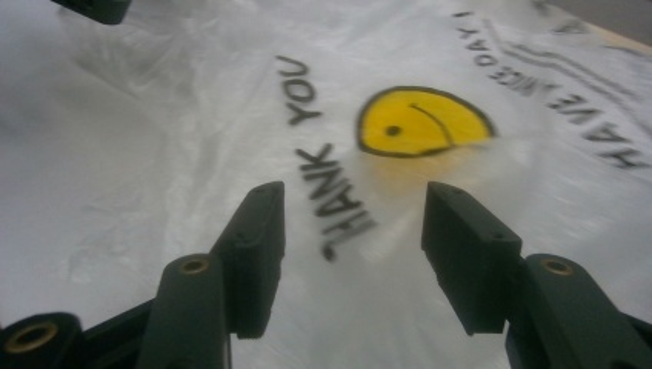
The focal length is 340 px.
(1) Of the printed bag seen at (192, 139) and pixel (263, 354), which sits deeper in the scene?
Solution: printed bag seen at (192, 139)
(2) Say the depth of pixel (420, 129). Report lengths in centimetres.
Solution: 26.4
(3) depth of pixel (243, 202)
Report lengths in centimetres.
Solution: 9.1
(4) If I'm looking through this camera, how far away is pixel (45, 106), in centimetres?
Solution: 25.7
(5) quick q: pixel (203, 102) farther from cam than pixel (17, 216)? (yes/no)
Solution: Yes
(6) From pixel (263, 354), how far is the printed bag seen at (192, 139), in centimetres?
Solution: 15.8
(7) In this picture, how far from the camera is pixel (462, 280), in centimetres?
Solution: 8.0
